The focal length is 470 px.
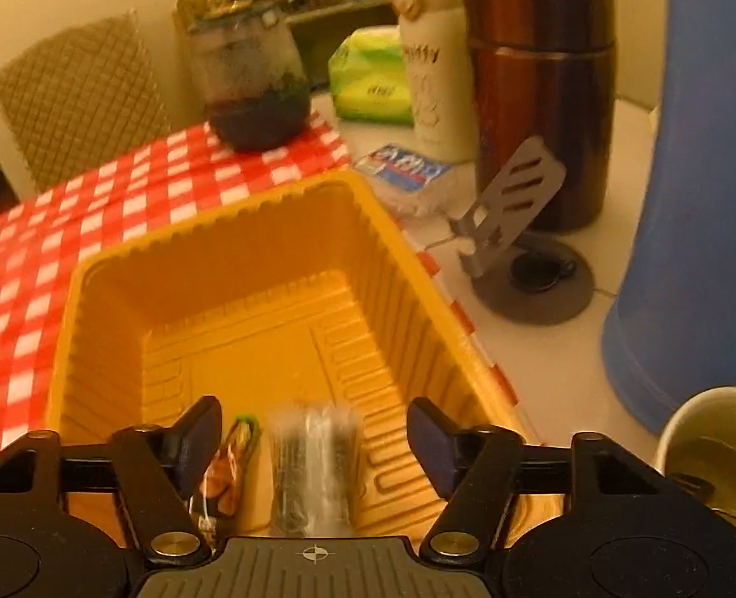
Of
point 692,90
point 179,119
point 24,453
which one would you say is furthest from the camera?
point 179,119

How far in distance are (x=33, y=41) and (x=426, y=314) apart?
1443 millimetres

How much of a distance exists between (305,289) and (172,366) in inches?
4.33

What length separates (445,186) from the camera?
0.381m

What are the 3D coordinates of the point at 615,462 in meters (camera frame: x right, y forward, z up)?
(0.049, 0.080, -0.032)

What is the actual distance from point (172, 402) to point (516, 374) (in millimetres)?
215

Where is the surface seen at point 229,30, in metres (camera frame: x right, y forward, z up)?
(-0.138, 0.427, 0.282)

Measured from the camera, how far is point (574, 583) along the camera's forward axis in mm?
48

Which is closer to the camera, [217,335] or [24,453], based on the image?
[24,453]

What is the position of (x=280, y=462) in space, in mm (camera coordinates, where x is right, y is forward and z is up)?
(-42, 225, -82)

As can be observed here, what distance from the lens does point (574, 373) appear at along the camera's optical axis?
0.866 feet

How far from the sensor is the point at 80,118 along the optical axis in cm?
99.2

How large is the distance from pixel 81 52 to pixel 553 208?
1.152 m

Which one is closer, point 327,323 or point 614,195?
point 327,323

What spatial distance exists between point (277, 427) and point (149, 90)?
1104 millimetres

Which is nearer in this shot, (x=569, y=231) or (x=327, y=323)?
(x=327, y=323)

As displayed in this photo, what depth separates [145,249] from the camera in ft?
0.999

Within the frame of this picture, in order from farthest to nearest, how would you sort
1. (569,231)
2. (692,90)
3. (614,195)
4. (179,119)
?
(179,119) → (614,195) → (569,231) → (692,90)

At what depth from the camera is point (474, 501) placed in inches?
2.82

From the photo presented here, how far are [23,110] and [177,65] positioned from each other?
46.9 centimetres

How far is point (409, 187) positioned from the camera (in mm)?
369

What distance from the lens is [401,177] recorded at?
0.382 meters

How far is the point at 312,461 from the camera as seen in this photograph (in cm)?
22.0
